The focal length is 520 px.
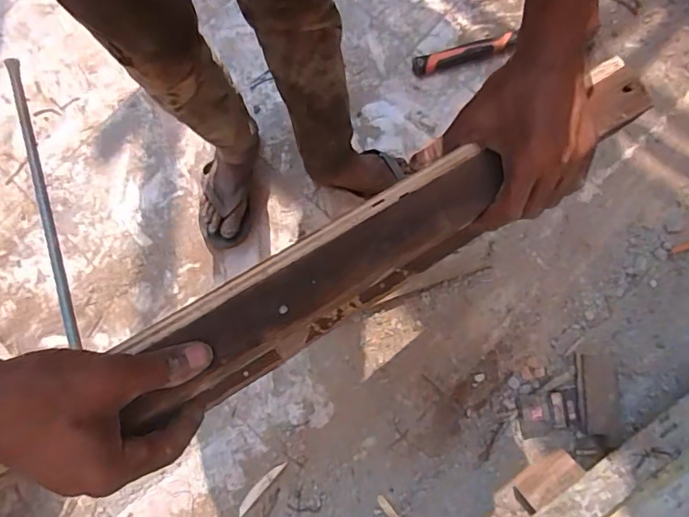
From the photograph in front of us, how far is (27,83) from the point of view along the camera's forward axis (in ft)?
3.901

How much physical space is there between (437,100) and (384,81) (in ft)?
0.394

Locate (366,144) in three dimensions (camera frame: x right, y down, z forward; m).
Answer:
(0.046, -0.236, 1.075)

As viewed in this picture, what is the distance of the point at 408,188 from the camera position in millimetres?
400

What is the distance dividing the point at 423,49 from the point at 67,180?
81.4 centimetres

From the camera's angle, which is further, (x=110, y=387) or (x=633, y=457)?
(x=633, y=457)

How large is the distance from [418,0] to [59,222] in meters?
0.905

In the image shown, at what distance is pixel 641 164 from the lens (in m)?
1.009

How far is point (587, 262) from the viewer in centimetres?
98.7

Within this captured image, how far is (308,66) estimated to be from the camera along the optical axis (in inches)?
30.21

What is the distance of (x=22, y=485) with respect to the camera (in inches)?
39.47

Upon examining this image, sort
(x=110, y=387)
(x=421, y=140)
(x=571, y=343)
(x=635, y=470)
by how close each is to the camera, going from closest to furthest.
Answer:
(x=110, y=387)
(x=635, y=470)
(x=571, y=343)
(x=421, y=140)

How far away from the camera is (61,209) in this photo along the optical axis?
3.687 ft

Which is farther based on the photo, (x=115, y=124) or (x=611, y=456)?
(x=115, y=124)

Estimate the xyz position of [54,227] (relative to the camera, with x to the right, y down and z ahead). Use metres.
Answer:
(-0.610, -0.064, 1.112)

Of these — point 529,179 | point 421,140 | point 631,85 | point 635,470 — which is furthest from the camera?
point 421,140

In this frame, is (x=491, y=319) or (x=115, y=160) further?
(x=115, y=160)

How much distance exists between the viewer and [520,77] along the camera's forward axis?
0.384m

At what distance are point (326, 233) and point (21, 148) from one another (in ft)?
3.527

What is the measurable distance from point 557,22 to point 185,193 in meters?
0.888

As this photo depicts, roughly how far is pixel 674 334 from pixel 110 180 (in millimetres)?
1166

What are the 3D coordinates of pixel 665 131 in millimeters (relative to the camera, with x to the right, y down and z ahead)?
(633, -250, 1014)

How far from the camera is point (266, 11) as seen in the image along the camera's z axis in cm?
65.2
